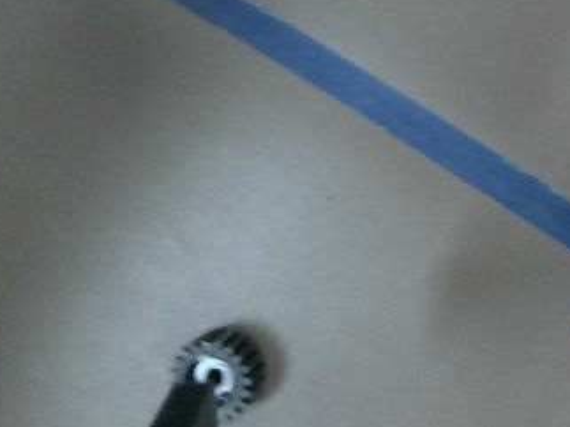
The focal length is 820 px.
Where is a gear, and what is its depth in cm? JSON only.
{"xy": [226, 360], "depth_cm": 20.4}
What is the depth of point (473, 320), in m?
0.199
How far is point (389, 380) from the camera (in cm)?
20.3
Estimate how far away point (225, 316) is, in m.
0.210
